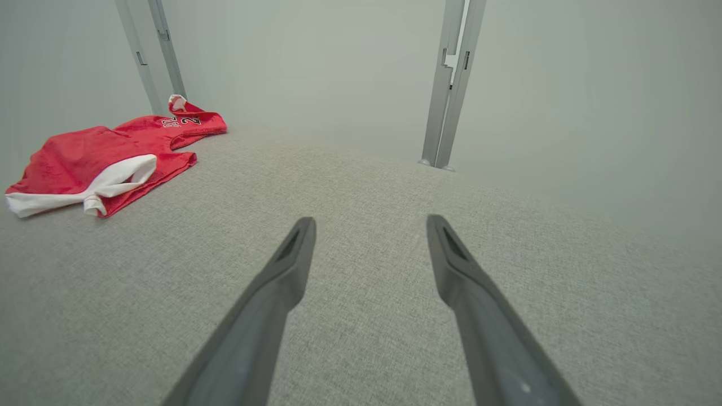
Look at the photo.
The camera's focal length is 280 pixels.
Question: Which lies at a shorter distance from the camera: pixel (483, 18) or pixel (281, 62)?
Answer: Pixel (483, 18).

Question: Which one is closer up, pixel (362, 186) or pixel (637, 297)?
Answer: Pixel (637, 297).

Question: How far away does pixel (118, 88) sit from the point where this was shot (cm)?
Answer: 77.0 cm.

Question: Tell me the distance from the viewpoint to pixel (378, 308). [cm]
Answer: 20.7 cm.

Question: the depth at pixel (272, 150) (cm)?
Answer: 44.3 cm.

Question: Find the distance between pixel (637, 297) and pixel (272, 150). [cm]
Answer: 45.9 cm.

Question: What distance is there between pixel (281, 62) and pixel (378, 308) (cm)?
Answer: 83.5 cm.

